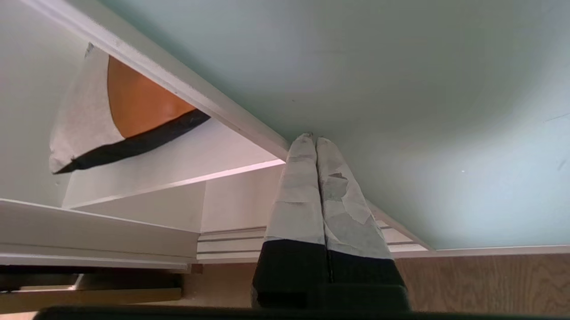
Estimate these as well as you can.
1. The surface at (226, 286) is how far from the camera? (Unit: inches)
Along the camera's viewing axis, the surface at (226, 286) is 39.9 inches out.
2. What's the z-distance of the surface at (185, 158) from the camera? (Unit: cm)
In this image, the depth of the surface at (185, 158) is roughly 48.0 centimetres.
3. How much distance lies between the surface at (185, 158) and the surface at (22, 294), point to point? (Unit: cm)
From the surface at (185, 158) to the surface at (22, 294) it is 63.0 centimetres.
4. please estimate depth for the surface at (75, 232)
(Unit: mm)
From the viewpoint of this photo, the surface at (75, 232) is 702 millimetres away.
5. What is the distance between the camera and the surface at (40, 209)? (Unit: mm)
The surface at (40, 209) lies at roughly 641 millimetres from the camera.
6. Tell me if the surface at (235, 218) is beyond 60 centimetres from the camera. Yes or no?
yes
